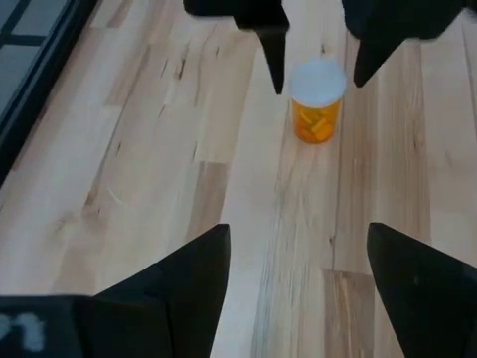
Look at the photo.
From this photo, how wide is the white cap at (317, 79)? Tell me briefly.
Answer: The white cap at (317, 79) measures 4.3 cm across.
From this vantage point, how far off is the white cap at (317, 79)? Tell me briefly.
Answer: Measured from the camera, the white cap at (317, 79) is 25.0 cm away.
